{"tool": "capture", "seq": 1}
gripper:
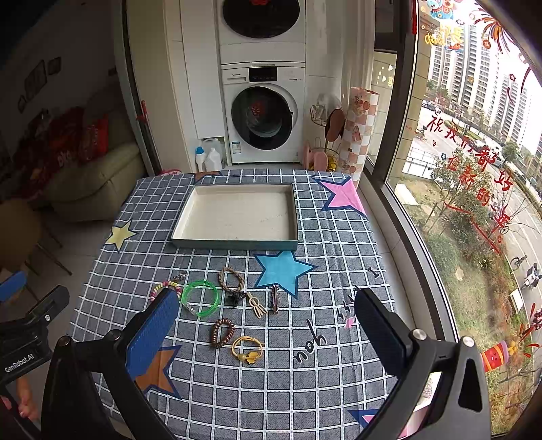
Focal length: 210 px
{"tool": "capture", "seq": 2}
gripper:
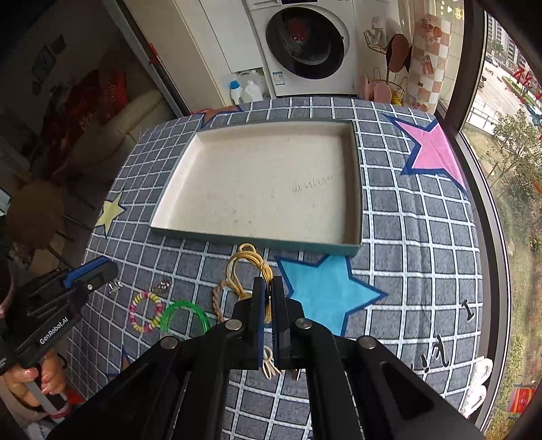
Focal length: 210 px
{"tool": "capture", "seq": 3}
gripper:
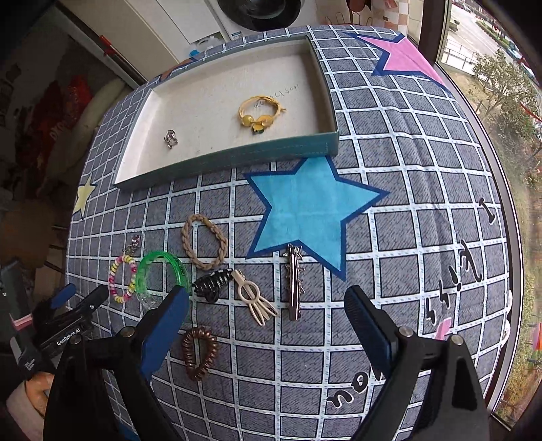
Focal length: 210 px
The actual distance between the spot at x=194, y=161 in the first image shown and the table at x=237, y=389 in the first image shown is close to 60.7 in.
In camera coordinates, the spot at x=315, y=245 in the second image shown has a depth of 8.4 in.
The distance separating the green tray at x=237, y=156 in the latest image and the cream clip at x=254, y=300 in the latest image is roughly 5.2 in.
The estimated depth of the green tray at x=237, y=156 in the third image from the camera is 7.4 in.
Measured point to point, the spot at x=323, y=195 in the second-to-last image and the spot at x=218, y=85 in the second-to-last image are 45.1 in apart.
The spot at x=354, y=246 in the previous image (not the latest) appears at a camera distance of 7.7 in.
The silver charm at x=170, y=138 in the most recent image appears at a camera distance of 9.5 in.
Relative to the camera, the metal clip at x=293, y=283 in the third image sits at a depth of 6.5 in.
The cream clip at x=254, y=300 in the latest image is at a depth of 6.8 in.
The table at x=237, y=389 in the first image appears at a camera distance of 10.5 in.
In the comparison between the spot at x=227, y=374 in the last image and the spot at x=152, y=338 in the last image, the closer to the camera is the spot at x=152, y=338 in the last image.
